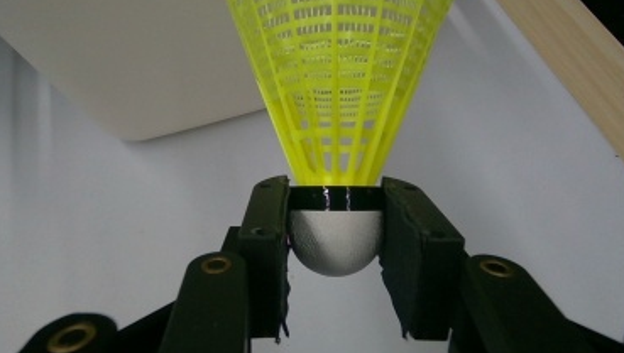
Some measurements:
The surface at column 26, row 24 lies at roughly 154 mm from the camera.
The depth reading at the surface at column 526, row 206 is 250 mm.
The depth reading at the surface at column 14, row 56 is 301 mm.
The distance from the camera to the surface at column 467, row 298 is 67 mm.
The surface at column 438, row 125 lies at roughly 276 mm from the camera.
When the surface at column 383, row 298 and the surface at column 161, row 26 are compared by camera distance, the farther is the surface at column 383, row 298.
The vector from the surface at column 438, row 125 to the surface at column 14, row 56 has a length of 354 mm.
